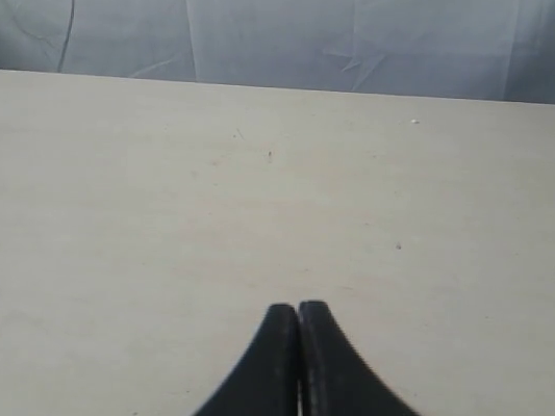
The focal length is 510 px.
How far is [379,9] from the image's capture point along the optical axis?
722 millimetres

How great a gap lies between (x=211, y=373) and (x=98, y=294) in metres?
0.11

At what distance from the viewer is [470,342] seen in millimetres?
331

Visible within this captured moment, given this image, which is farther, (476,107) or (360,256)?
(476,107)

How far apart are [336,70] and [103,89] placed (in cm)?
34.0

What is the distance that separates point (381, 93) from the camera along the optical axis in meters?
0.79

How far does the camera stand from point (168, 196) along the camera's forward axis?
0.47m

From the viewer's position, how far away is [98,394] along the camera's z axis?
0.30 metres

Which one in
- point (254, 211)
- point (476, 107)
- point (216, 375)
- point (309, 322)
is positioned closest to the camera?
point (309, 322)

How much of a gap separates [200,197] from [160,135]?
13.1cm

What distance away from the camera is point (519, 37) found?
0.72 m

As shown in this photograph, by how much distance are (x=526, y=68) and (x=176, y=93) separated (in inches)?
19.79

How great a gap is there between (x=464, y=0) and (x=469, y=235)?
1.398 feet

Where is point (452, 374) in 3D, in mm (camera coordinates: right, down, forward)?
(106, 101, 311)

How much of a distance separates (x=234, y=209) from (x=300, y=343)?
35.6 cm

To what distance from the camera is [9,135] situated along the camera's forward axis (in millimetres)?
554

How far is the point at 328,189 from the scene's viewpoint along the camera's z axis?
477mm

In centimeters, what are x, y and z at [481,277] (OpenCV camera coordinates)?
(15.3, 5.2, 38.1)

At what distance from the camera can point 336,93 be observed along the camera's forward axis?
665mm

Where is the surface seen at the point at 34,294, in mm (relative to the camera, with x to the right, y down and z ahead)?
(-168, 60, 365)

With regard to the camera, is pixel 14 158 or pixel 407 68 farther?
pixel 407 68

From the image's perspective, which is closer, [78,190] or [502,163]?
[78,190]

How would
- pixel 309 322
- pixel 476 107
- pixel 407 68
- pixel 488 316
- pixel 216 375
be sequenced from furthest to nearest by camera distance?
pixel 407 68 → pixel 476 107 → pixel 488 316 → pixel 216 375 → pixel 309 322
